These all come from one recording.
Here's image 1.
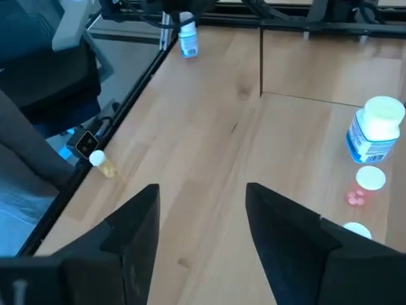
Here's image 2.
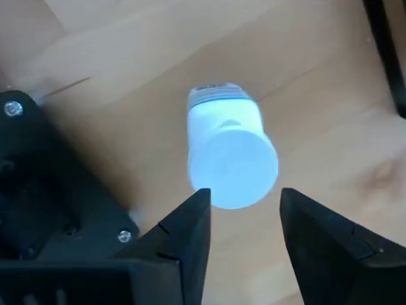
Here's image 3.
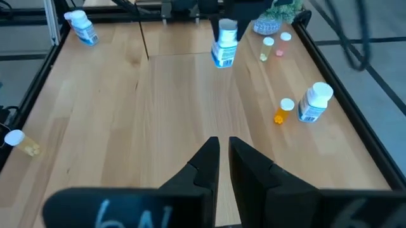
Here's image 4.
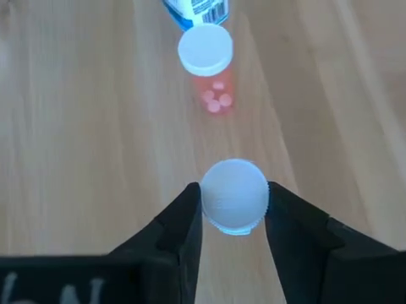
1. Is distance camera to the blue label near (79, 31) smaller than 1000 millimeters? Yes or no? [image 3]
Yes.
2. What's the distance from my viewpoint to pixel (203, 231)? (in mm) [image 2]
Approx. 87 millimeters.
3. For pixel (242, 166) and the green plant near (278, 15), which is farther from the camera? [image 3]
The green plant near (278, 15).
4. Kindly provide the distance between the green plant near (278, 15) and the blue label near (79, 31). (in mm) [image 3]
Approx. 559 millimeters.
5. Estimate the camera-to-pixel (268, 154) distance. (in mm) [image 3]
Approx. 407 millimeters.
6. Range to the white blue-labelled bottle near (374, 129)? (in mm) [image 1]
Approx. 333 millimeters.
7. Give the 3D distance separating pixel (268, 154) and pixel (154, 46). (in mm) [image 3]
Approx. 437 millimeters.
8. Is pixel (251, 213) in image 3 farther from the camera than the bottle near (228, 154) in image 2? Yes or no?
No.
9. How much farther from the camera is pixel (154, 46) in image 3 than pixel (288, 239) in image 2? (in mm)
513 millimeters.
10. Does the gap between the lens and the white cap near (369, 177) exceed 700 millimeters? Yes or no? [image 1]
No.
